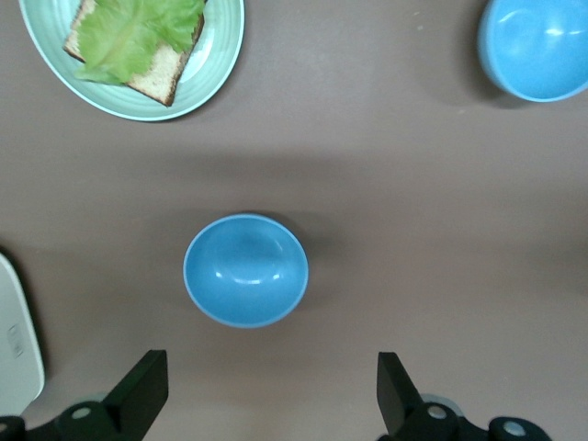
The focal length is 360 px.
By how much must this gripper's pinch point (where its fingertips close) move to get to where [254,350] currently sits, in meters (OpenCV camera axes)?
(-0.048, 0.109, 0.319)

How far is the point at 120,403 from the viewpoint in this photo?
0.373 feet

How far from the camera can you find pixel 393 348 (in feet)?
1.623

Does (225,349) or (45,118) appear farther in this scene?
(225,349)

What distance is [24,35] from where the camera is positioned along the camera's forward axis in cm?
34.8

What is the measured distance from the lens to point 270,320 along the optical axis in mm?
409

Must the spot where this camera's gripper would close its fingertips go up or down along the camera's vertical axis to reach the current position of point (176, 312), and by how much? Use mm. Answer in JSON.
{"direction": "down", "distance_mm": 51}

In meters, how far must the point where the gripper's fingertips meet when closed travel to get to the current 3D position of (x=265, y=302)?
0.263

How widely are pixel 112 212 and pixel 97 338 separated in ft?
0.583

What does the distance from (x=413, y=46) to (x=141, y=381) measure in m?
0.390

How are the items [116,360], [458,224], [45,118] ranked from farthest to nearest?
[116,360] → [458,224] → [45,118]

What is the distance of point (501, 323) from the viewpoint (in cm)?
49.2

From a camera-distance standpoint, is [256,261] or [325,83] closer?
[325,83]

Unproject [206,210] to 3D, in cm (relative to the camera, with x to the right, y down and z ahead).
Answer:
(-10.6, -1.6, 41.6)

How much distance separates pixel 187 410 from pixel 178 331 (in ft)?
0.442

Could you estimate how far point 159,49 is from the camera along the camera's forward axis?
0.339 meters

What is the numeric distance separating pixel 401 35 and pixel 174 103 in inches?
9.73

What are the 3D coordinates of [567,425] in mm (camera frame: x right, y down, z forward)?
(429, 320, 563)

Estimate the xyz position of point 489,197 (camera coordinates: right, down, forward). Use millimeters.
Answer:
(234, -33, 431)

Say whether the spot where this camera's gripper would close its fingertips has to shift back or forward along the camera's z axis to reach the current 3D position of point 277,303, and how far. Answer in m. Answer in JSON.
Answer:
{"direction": "forward", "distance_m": 0.253}

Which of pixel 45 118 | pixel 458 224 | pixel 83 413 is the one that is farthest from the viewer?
pixel 458 224

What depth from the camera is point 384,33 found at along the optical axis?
367 millimetres

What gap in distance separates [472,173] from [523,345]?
27.7 centimetres

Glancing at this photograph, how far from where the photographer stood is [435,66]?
380mm

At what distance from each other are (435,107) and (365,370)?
0.360 m

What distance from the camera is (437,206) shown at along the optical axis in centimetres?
43.1

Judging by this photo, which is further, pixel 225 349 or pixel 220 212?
pixel 225 349
